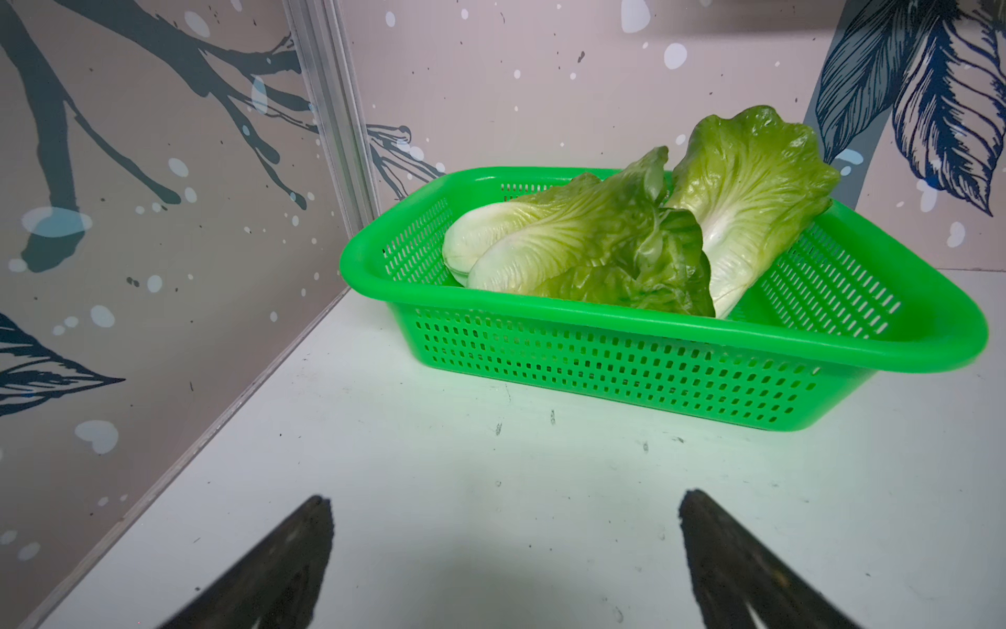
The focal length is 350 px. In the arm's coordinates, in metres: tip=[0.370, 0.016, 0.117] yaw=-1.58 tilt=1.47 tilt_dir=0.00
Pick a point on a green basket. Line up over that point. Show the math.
Green basket: pixel (850, 308)
Spot straight below the gripper: below the picture
Gap right in the picture ≈ 0.237 m
Gap up in the picture ≈ 0.149 m
Picture right, in the arm's axes = (cos(yaw), sin(yaw)) = (cos(-1.58), sin(-1.58)) = (-0.009, -1.000)
Picture up, in the arm's axes = (-sin(yaw), cos(yaw)) = (1.000, -0.009)
Move = gap right × picture right + gap up × picture up = 0.237 × (-0.009, -1.000) + 0.149 × (1.000, -0.009) = (0.147, -0.238) m
Goal = tip + move = (0.370, 0.016) + (0.147, -0.238) = (0.517, -0.222) m
Distance to move = √(0.147² + (-0.238)²) = 0.280 m
Lined up before the move (within 0.02 m)? 0.280 ≥ 0.02, so no
